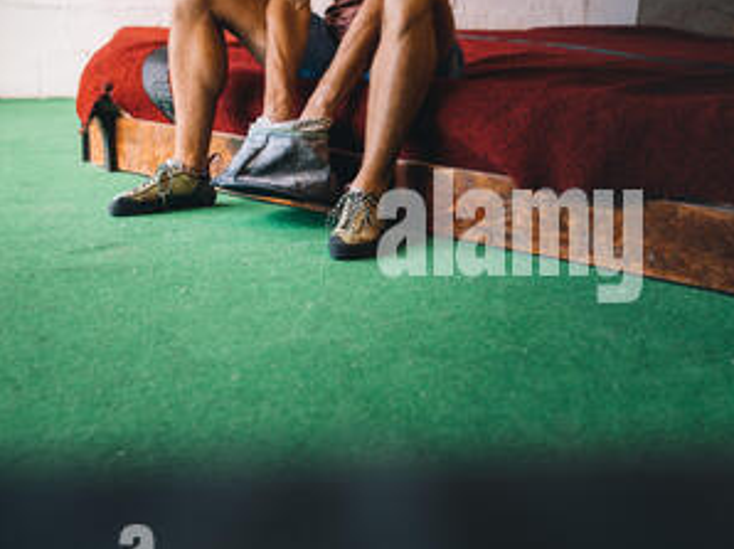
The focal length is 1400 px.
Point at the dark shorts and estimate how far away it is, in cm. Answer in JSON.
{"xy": [331, 45], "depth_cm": 284.0}
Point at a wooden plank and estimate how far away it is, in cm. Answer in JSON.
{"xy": [668, 230], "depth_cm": 235.2}
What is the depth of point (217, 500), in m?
1.685
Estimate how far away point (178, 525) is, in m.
1.646
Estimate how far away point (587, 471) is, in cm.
174.1
